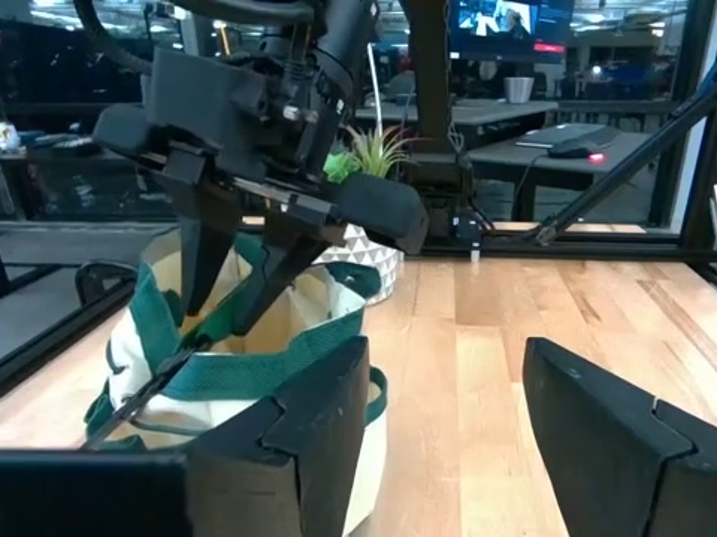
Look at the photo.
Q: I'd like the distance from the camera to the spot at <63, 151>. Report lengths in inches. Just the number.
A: 80.7
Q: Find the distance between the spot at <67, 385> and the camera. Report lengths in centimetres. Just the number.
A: 44.3
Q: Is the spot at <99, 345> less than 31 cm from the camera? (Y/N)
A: N
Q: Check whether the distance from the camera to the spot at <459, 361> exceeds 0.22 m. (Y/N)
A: Y
